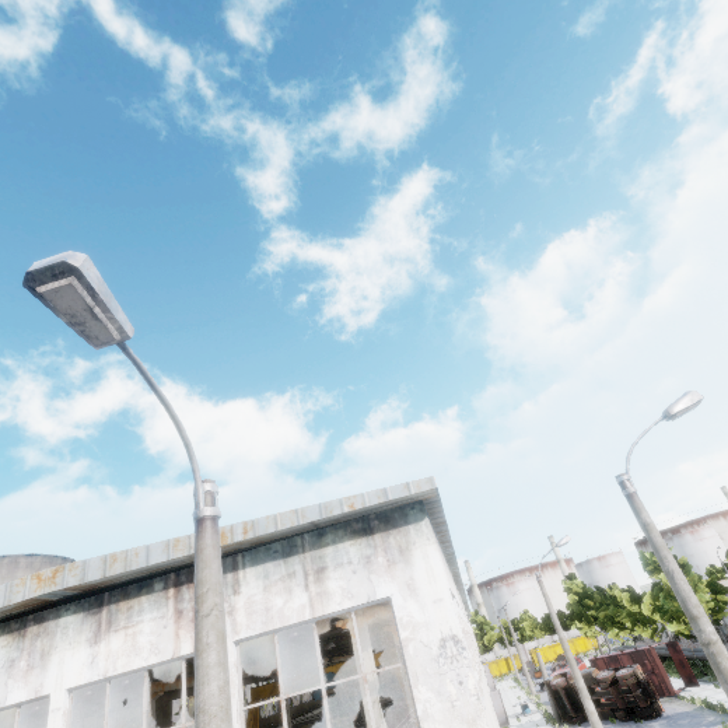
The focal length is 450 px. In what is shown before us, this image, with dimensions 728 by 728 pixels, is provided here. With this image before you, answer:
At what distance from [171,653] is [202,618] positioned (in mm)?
7728

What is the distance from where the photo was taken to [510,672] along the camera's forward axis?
245ft

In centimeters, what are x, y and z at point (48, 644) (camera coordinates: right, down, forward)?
(-765, 693, 1080)

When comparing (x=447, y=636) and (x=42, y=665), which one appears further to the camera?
(x=42, y=665)

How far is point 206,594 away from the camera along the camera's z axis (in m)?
4.37

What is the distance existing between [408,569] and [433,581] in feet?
2.05

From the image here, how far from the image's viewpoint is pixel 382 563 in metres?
10.1

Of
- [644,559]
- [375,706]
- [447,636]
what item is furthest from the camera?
[644,559]

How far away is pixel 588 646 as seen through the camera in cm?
7453

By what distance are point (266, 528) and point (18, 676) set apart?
687 centimetres

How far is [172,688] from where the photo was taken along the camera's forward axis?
73.0 ft

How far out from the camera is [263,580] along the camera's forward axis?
10476mm

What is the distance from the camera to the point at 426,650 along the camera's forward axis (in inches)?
353

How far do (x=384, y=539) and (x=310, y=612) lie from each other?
2301 mm

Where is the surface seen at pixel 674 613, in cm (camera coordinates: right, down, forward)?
(2349, 1917, 3161)

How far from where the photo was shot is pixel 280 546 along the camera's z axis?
1082 centimetres

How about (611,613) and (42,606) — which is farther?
(611,613)

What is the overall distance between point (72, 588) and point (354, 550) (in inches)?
278

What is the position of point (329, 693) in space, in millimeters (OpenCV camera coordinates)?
(-2010, 19853, 25478)

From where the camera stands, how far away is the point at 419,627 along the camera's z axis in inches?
362

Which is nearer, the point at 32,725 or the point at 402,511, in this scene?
the point at 402,511

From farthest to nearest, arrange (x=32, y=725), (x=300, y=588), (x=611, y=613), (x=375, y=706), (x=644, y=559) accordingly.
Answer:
(x=611, y=613)
(x=644, y=559)
(x=32, y=725)
(x=375, y=706)
(x=300, y=588)

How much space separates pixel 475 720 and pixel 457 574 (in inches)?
639
